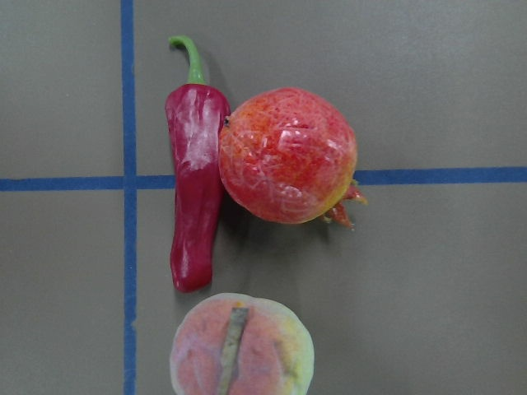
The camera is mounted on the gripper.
To grasp the pomegranate located at (288, 144), the gripper must open about seven centimetres.
